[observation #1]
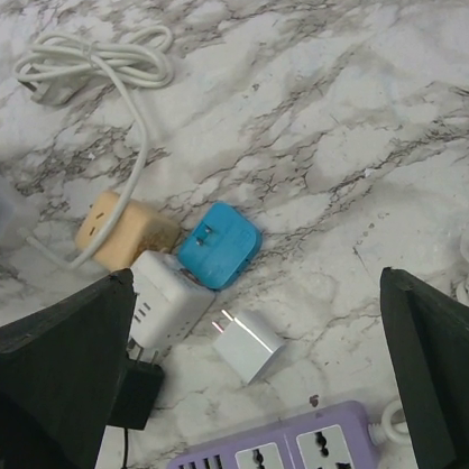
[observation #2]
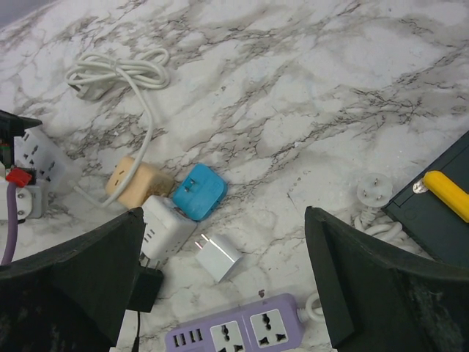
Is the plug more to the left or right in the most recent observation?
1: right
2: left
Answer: 2: left
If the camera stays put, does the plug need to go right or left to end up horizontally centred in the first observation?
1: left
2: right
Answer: 2: right
